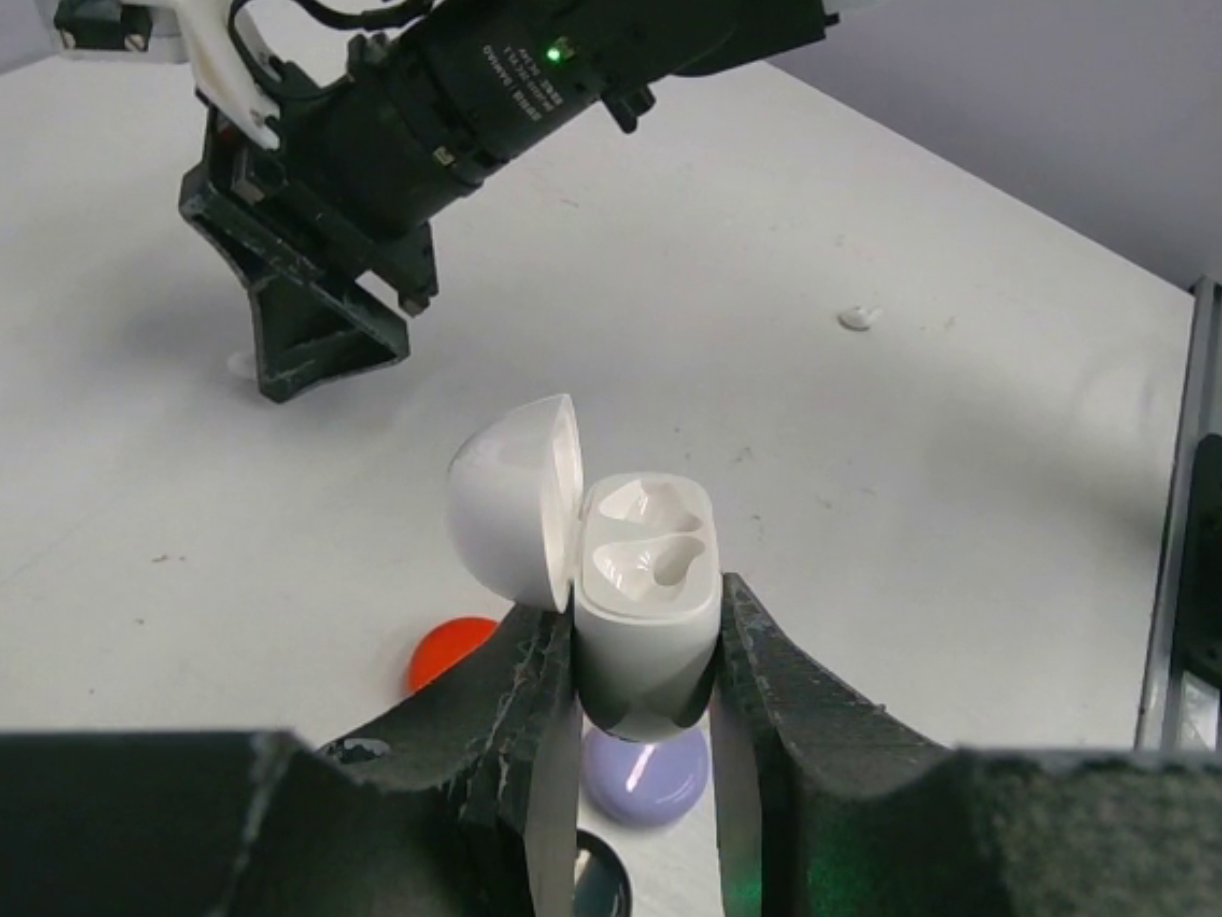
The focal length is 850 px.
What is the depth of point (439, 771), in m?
0.07
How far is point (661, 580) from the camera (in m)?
0.12
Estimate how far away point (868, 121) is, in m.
0.70
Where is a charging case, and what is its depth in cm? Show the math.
Pixel: (627, 552)
Opposite edges: (497, 422), (710, 681)
Size in the image = √((710 - 497)² + (681 - 422)²) = 335 px
True size ≈ 4.8 cm
Distance = focal length × true size / size in the image = 850 × 4.8 / 335 = 12.2 cm
